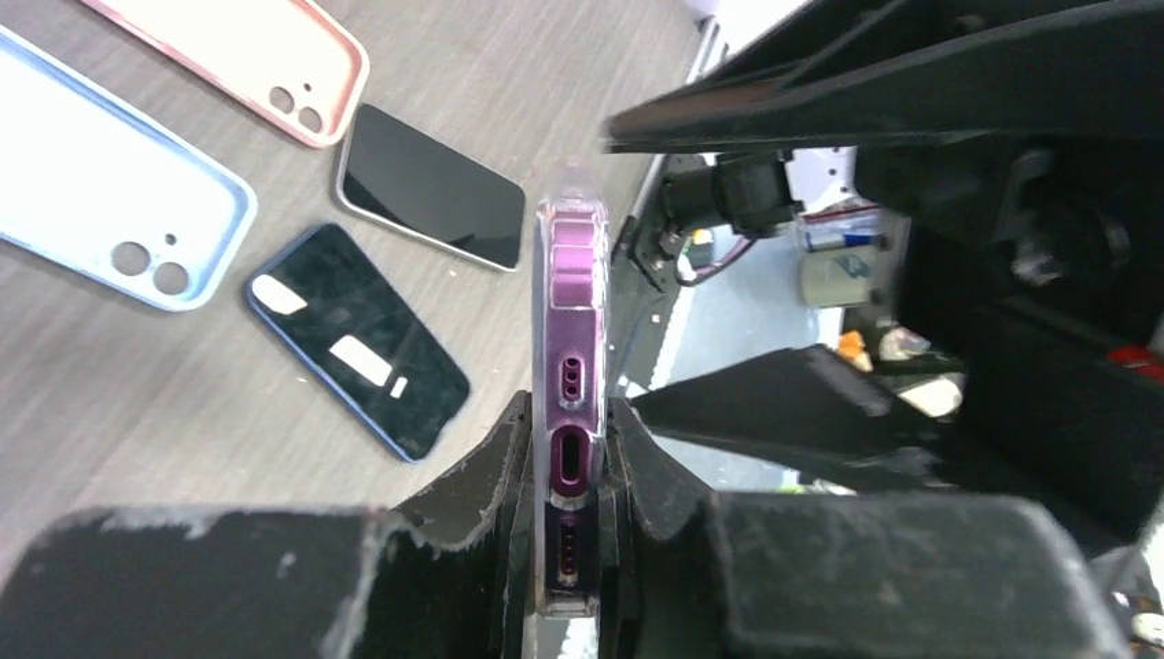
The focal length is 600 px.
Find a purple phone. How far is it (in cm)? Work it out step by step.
Position in the image: (568, 343)
Endpoints: (567, 614), (571, 191)
Size in pixels = √((571 − 567)² + (614 − 191)²) = 423 px
Physical size ≈ 6.6 cm
Distance = focal length × physical size ÷ size in pixels = 600 × 6.6 ÷ 423 = 9.4 cm
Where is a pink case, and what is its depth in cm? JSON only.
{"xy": [261, 55], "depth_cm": 31.9}
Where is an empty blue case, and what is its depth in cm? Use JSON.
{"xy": [110, 192], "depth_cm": 26.3}
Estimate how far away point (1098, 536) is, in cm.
13.6
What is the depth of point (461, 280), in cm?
41.9
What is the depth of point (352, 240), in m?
0.35
